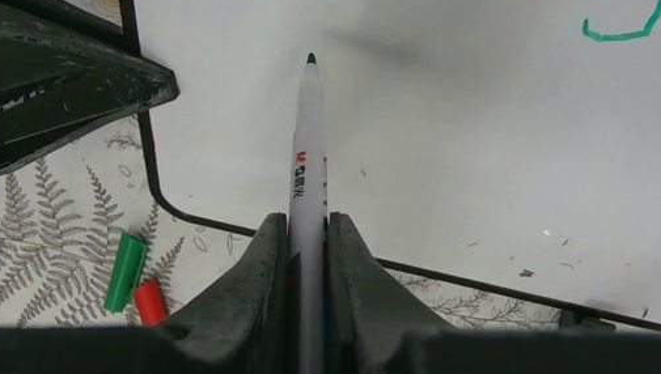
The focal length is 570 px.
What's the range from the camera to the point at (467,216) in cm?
24.3
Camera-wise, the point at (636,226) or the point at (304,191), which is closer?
point at (304,191)
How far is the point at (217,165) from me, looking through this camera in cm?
25.0
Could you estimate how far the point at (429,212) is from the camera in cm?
24.6
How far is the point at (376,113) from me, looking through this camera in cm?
21.3
